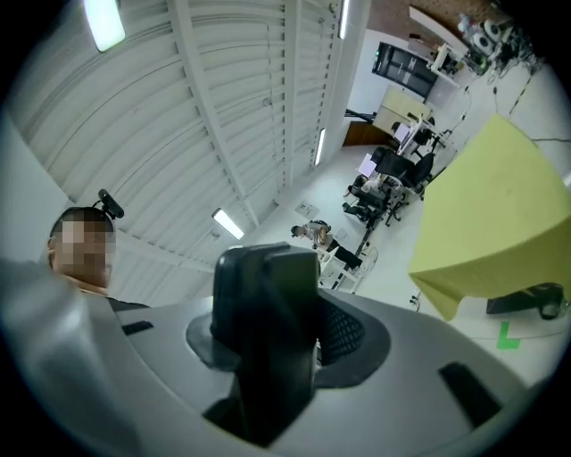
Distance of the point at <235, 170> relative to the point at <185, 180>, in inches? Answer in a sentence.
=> The 3D distance between the point at <185, 180> and the point at <235, 170> comes to 31.2 in.
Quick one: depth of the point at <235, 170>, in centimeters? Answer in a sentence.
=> The distance from the camera to the point at <235, 170> is 202.2 cm.
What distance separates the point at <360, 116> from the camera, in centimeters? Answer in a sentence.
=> From the viewpoint of this photo, the point at <360, 116> is 461.5 cm away.
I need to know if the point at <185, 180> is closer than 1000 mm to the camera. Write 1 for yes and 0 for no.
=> 0
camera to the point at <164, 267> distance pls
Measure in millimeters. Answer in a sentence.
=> The point at <164, 267> appears at a camera distance of 2008 mm.
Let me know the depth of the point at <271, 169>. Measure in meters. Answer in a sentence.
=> Seen from the camera, the point at <271, 169> lies at a depth of 3.084 m.
